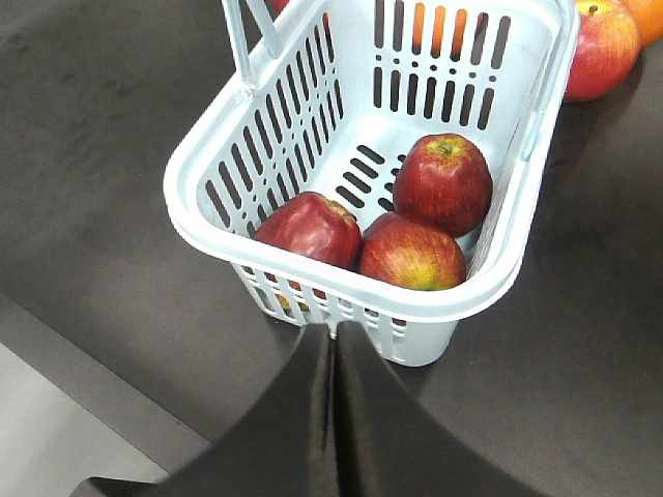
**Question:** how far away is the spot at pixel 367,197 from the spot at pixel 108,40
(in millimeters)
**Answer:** Somewhere around 409 millimeters.

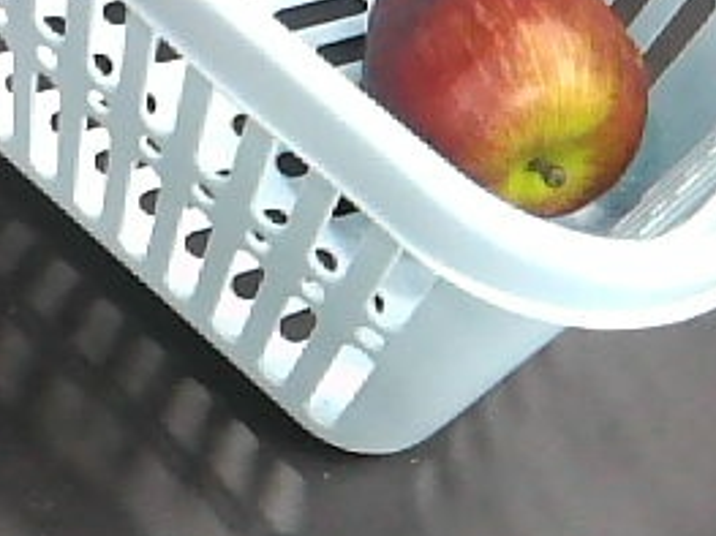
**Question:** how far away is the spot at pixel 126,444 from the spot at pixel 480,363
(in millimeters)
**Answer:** Somewhere around 102 millimeters.

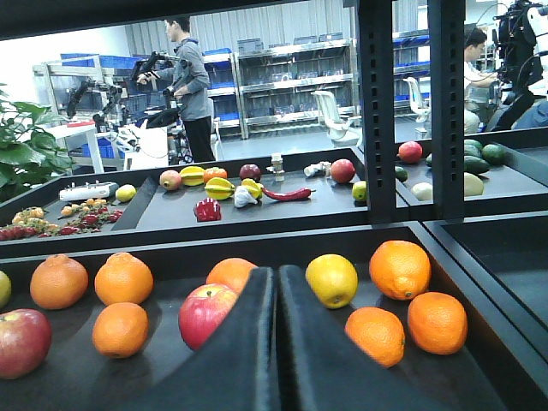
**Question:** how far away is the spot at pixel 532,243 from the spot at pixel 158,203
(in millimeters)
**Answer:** Somewhere around 1067 millimeters.

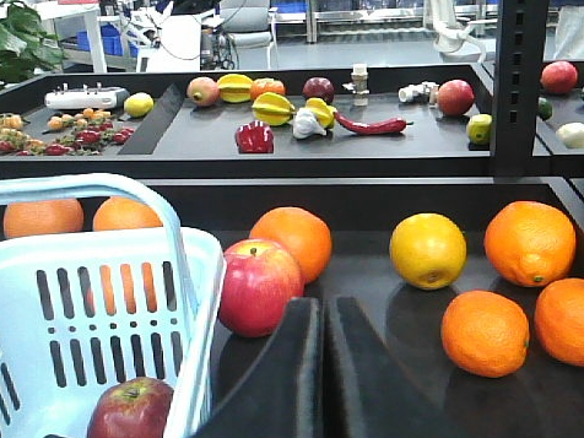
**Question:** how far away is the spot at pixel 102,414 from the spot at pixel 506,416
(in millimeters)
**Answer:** Somewhere around 313 millimeters.

